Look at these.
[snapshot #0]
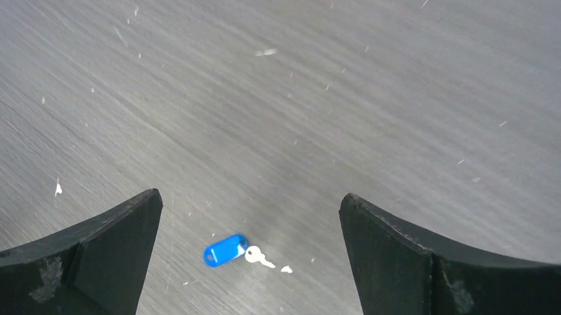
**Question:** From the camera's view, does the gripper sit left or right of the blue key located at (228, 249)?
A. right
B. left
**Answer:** A. right

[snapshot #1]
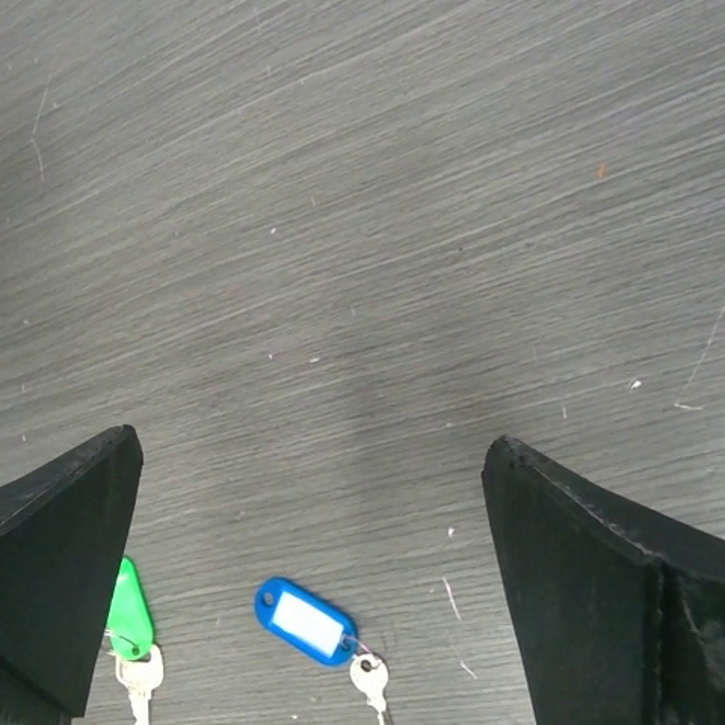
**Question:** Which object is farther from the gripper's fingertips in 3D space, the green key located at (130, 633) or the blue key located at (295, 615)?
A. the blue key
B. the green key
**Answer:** B. the green key

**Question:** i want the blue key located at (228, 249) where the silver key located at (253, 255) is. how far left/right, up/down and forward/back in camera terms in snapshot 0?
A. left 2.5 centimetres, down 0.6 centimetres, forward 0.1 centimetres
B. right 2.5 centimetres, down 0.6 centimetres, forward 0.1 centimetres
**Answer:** B. right 2.5 centimetres, down 0.6 centimetres, forward 0.1 centimetres

